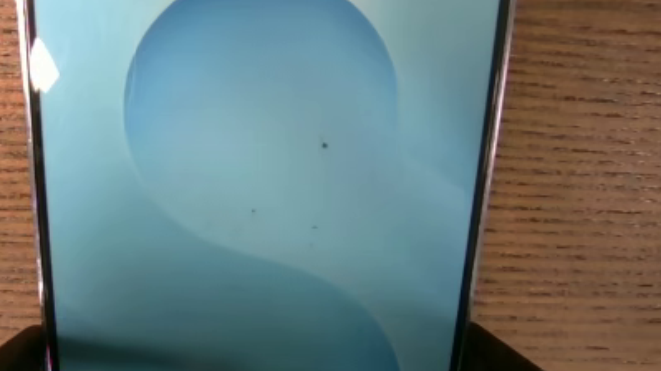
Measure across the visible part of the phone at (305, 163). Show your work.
Real size ≈ 7.0 cm
Opposite edges: (32, 163), (491, 163)
Size in the image = 491 − 32 = 459 px
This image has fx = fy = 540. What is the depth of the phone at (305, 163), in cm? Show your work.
Depth = focal length × real size ÷ size in the image = 540 × 7.0 ÷ 459 = 8.2 cm
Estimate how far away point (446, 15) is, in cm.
7.6
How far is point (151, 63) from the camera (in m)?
0.078
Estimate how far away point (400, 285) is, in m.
0.085
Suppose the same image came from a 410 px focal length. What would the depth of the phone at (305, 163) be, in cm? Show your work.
Depth = focal length × real size ÷ size in the image = 410 × 7.0 ÷ 459 = 6.3 cm
